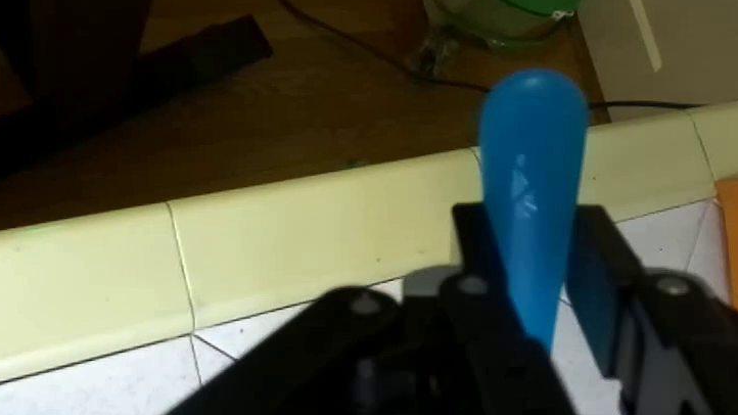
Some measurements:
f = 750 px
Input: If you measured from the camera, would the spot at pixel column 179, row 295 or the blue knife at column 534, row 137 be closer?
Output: That would be the blue knife at column 534, row 137.
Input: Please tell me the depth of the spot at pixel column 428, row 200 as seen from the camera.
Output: About 363 millimetres.
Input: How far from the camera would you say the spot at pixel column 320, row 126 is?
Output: Somewhere near 1331 millimetres.
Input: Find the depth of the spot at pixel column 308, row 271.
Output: The depth is 334 millimetres.
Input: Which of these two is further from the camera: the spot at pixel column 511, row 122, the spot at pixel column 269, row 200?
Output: The spot at pixel column 269, row 200 is further.
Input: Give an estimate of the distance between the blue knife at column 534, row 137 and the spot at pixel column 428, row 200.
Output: Roughly 213 millimetres in a straight line.
